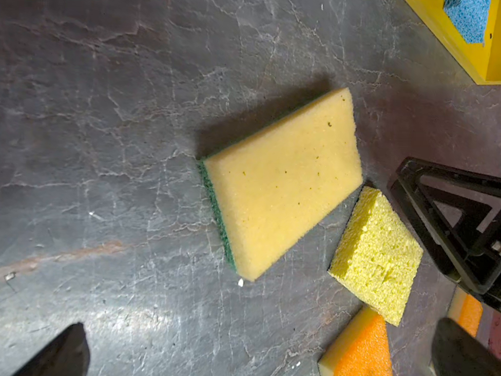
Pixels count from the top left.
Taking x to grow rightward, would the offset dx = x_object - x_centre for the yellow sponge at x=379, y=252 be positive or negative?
Positive.
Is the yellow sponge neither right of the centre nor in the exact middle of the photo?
No.
